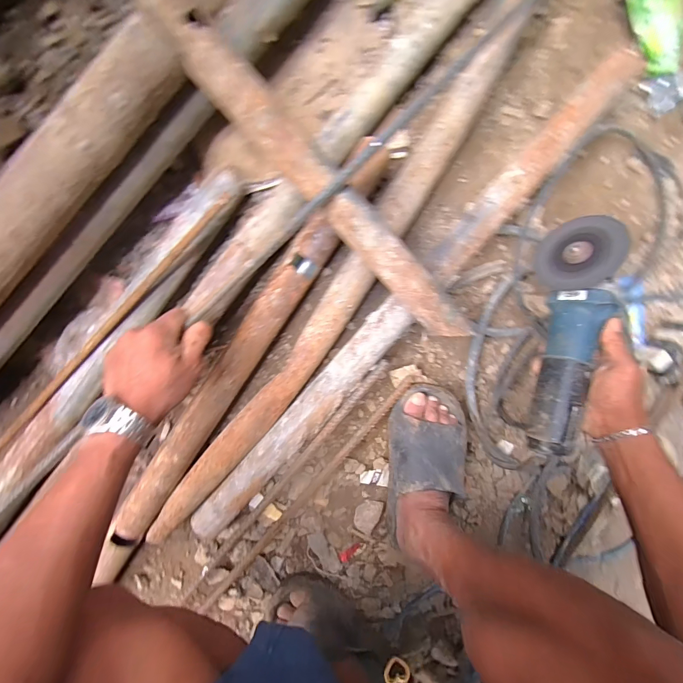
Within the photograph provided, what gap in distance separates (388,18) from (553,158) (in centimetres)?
29.8

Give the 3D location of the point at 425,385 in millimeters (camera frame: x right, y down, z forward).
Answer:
(124, 65, 522)

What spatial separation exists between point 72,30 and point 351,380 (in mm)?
563

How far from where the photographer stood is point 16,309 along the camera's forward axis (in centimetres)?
39.4

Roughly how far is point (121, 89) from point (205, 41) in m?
0.091

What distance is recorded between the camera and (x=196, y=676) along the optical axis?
0.312 meters

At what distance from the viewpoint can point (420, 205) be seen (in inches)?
18.61

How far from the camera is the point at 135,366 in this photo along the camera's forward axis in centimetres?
34.2

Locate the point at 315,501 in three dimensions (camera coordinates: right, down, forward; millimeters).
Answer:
(-41, 246, 545)

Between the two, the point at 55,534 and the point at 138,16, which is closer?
the point at 55,534

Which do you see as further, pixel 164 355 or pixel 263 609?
pixel 263 609

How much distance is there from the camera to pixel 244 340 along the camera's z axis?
1.502 feet

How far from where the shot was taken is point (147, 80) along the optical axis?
33.7 centimetres

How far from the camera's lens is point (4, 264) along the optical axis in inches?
13.77

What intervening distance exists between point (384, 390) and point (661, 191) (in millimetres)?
535

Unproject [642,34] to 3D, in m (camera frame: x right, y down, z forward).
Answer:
(0.438, -0.448, 0.517)

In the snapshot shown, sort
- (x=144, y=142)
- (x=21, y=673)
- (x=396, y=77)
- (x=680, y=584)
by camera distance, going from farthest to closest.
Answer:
(x=396, y=77) → (x=144, y=142) → (x=680, y=584) → (x=21, y=673)

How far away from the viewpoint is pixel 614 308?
41.2 centimetres

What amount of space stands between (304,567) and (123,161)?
0.611 meters

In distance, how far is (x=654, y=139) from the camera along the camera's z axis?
541mm

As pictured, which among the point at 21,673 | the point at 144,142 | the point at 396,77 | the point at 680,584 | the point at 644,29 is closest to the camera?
the point at 21,673

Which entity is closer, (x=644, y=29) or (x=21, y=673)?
(x=21, y=673)

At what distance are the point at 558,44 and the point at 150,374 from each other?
0.699 m
